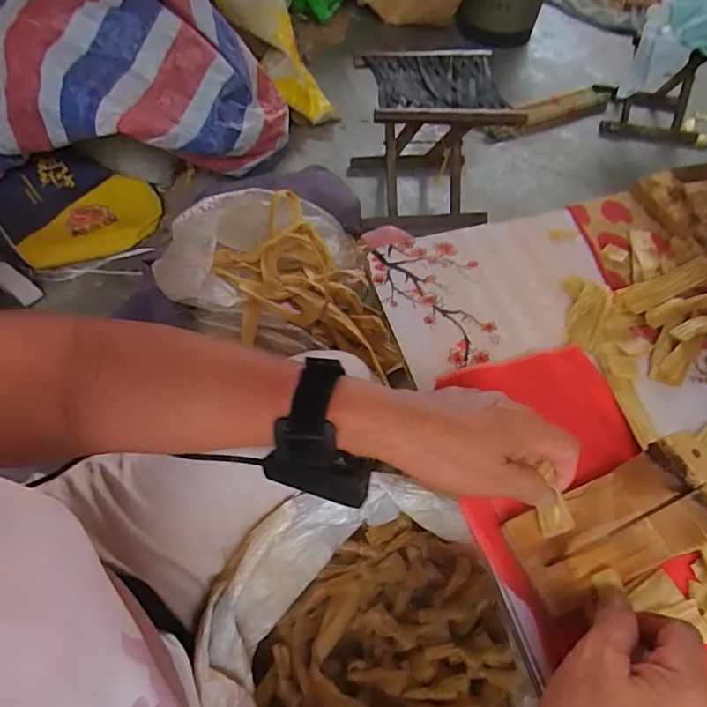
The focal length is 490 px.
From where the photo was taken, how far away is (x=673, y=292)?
0.447 meters

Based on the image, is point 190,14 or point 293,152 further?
point 293,152

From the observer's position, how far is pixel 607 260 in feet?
1.577

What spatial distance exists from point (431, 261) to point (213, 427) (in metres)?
0.285

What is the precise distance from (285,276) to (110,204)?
542 mm

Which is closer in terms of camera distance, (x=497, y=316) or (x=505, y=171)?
(x=497, y=316)

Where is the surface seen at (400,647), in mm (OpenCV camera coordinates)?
(43, 268, 450)

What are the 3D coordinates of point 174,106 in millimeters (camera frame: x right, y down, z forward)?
(-374, -515, 1026)

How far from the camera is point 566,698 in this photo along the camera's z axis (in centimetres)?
22.5

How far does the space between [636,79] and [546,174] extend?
0.410m

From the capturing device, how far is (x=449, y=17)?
191.4 centimetres

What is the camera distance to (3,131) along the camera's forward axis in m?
1.017

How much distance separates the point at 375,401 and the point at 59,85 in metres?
1.034

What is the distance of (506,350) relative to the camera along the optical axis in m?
0.424

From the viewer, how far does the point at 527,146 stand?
151.1 centimetres

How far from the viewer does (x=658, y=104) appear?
165.7 centimetres

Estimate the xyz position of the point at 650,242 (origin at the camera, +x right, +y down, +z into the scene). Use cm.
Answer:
(29.6, -11.1, 49.2)

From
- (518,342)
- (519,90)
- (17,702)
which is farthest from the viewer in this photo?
(519,90)

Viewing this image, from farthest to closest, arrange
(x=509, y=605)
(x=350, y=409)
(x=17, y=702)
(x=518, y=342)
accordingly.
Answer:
(x=518, y=342) → (x=509, y=605) → (x=350, y=409) → (x=17, y=702)

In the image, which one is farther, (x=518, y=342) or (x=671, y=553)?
(x=518, y=342)

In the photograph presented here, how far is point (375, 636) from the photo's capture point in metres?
0.457

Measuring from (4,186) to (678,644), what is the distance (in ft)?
4.476

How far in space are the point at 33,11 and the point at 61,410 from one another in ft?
3.309
